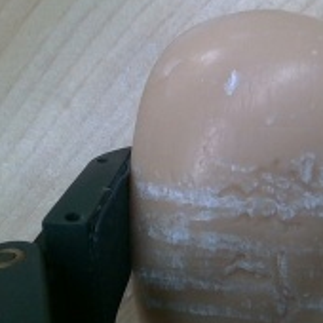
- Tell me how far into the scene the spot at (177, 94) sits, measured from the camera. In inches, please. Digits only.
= 3.0
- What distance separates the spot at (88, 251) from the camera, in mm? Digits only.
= 68
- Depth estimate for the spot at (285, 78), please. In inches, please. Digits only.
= 2.8
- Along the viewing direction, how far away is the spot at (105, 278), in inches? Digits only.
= 2.8
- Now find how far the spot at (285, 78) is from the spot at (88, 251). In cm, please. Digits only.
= 4.5
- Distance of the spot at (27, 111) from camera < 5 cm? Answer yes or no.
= no
